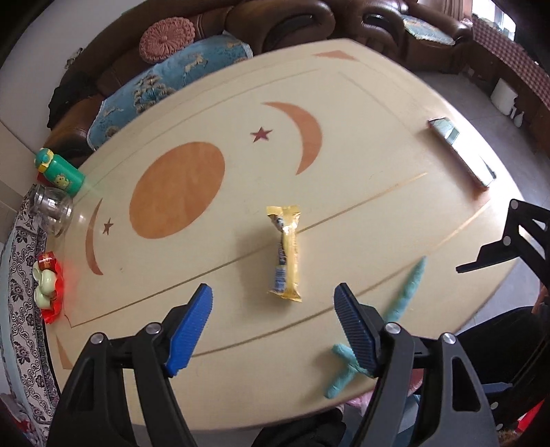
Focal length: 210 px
What's the depth to the spot @ column 378, row 113?
=> 311 mm
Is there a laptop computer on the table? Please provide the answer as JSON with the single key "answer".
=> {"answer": "no"}
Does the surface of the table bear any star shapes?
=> Yes, it does.
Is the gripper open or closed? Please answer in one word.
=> Open
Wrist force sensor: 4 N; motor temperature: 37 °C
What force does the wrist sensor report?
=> It reports 4 N.
In this image, which is closer: the spot at pixel column 310, row 143 or the yellow wrapper @ column 285, row 251?
=> the yellow wrapper @ column 285, row 251
